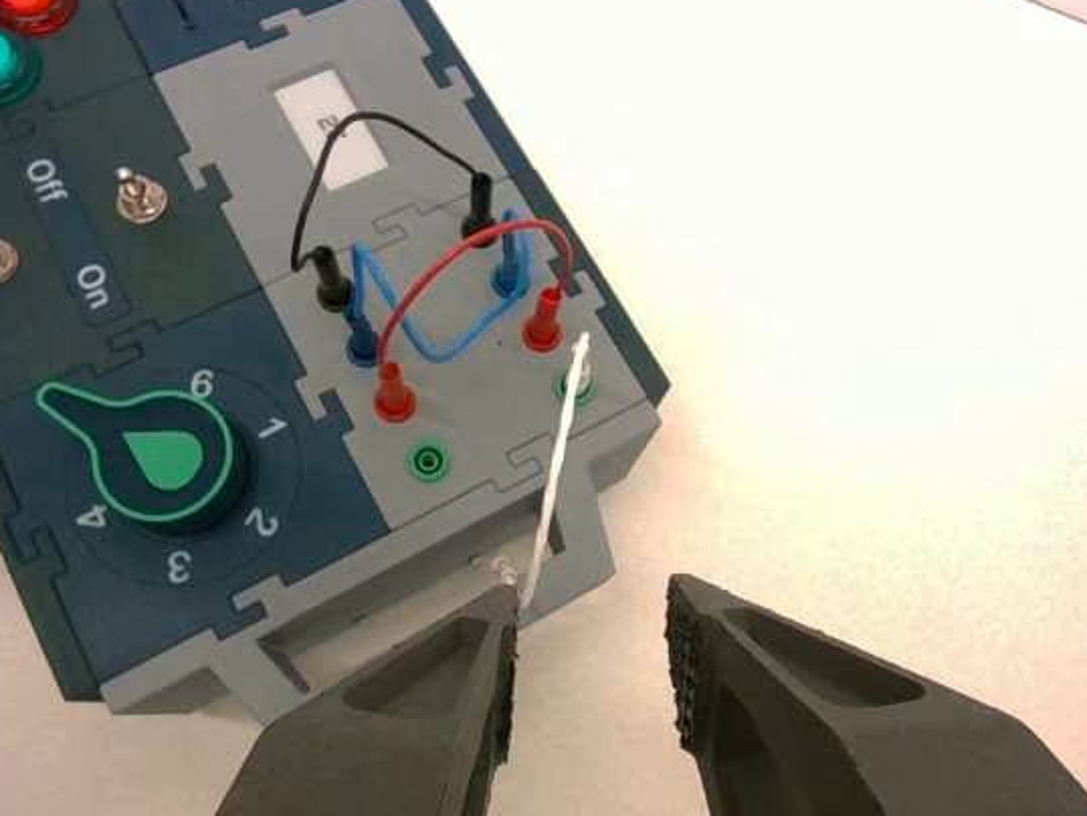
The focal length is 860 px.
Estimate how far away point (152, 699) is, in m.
0.266
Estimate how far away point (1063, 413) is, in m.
0.403
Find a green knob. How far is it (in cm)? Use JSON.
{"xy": [166, 451], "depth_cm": 26.0}
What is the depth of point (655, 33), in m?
0.446
